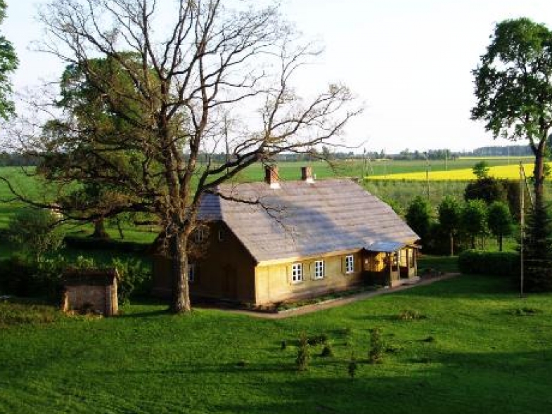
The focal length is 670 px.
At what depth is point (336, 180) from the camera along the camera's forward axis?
40505 millimetres

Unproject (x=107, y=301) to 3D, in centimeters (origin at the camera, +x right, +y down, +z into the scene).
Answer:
(-701, 393, 2805)

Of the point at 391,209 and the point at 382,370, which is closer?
the point at 382,370

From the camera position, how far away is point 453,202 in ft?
149

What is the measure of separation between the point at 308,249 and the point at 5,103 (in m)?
15.9

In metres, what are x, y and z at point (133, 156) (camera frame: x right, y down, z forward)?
(-8.37, -2.98, 39.74)

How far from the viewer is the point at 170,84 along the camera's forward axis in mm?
26704

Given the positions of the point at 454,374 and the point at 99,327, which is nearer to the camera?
the point at 454,374

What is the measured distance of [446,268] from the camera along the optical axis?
137ft

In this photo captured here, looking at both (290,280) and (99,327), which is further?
(290,280)

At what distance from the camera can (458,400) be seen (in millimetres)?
17564

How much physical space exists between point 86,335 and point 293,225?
1283cm

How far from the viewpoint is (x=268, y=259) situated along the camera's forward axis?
3108cm

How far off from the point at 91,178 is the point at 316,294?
13033 mm

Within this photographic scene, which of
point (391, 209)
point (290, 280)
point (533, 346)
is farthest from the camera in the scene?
point (391, 209)

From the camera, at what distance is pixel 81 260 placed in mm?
30794

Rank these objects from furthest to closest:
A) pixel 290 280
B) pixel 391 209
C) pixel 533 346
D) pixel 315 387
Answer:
1. pixel 391 209
2. pixel 290 280
3. pixel 533 346
4. pixel 315 387

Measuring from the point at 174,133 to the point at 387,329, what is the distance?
445 inches

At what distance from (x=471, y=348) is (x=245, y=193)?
15.2 metres

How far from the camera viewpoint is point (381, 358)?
69.4ft

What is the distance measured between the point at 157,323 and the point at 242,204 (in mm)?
8976

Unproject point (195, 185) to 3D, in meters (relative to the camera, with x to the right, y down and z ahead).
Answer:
(-3.89, -1.01, 32.43)

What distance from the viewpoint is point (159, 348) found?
23057mm
